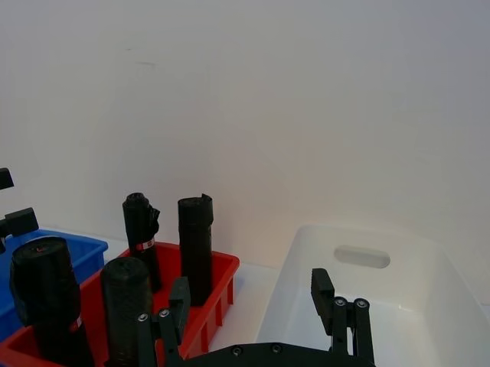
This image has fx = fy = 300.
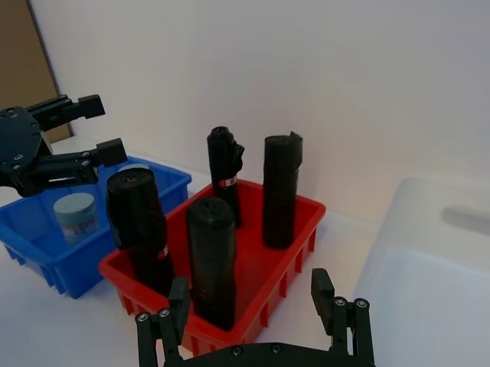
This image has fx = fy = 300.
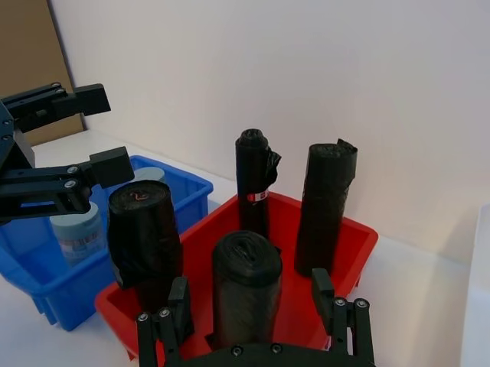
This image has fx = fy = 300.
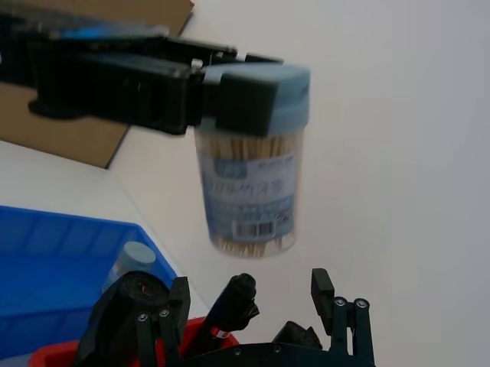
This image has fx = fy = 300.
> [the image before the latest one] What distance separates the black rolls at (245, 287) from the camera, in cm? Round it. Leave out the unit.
16
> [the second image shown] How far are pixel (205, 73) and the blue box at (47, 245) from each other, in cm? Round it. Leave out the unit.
38
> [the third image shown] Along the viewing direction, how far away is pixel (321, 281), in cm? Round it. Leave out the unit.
15
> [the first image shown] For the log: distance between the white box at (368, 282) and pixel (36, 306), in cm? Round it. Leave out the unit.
43
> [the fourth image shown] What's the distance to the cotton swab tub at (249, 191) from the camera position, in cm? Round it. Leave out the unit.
14
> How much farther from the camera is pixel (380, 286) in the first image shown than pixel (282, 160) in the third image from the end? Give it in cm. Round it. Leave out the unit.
9
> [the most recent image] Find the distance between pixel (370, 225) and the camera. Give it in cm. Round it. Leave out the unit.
43
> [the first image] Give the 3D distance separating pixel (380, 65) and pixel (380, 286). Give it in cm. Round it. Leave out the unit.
33
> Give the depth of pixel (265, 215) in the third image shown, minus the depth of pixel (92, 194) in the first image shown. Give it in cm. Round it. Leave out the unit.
-25
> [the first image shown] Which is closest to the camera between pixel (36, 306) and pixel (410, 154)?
pixel (36, 306)
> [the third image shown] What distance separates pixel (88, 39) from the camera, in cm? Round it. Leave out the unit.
64
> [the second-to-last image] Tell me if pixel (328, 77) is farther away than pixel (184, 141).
No
